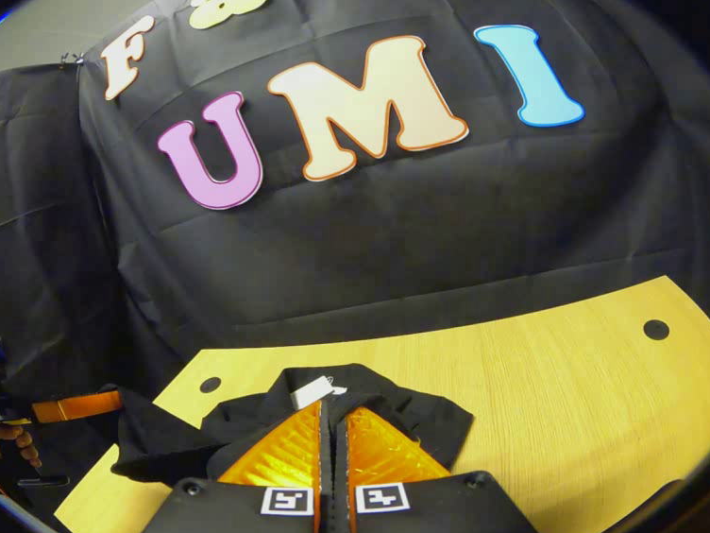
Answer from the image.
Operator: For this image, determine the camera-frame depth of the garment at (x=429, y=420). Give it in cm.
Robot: Around 33.5 cm.
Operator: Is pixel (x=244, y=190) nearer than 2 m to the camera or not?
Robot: yep
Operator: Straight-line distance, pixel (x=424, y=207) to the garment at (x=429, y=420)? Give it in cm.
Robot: Somewhere around 47.1 cm.
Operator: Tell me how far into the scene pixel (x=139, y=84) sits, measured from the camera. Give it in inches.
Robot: Pixel (x=139, y=84) sits about 23.6 in away.
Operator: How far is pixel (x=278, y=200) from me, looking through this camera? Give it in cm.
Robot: Its depth is about 69.5 cm.
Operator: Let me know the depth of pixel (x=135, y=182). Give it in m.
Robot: About 0.725 m from the camera.
